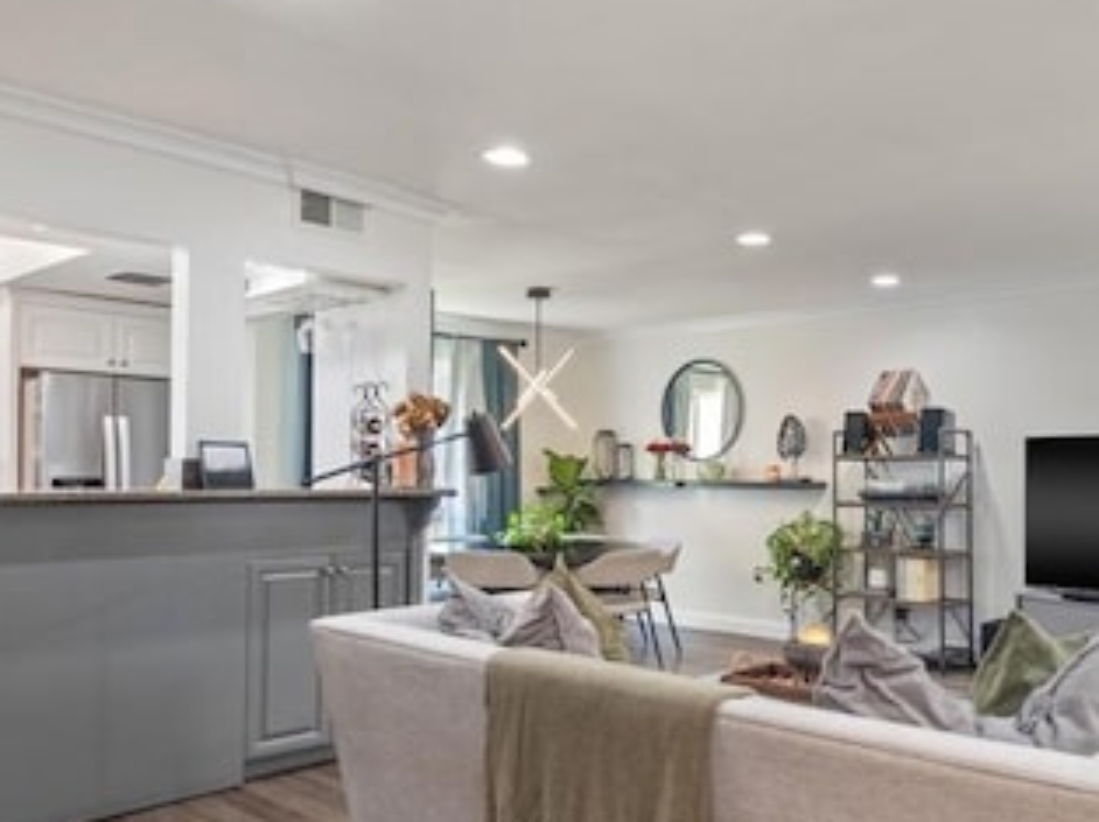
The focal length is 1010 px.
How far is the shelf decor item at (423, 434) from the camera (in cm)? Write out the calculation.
Opposite edges: (424, 392), (405, 488)
True span: about 40.8 cm
Apparent span = sqrt((424 - 405)^2 + (488 - 392)^2) = 98 px
Distance = focal length * true span / apparent span = 1010 * 40.8 / 98 = 420.5 cm
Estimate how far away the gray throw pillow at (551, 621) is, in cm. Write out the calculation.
Opposite edges: (498, 639), (603, 652)
True span: about 27.0 cm
Apparent span = sqrt((603 - 498)^2 + (652 - 639)^2) = 106 px
Distance = focal length * true span / apparent span = 1010 * 27.0 / 106 = 257.3 cm
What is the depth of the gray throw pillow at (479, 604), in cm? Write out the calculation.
Opposite edges: (439, 596), (517, 620)
True span: about 22.6 cm
Apparent span = sqrt((517 - 439)^2 + (620 - 596)^2) = 82 px
Distance = focal length * true span / apparent span = 1010 * 22.6 / 82 = 278.4 cm
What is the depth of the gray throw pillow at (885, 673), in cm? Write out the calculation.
Opposite edges: (834, 635), (976, 732)
True span: about 33.4 cm
Apparent span = sqrt((976 - 834)^2 + (732 - 635)^2) = 172 px
Distance = focal length * true span / apparent span = 1010 * 33.4 / 172 = 196.1 cm
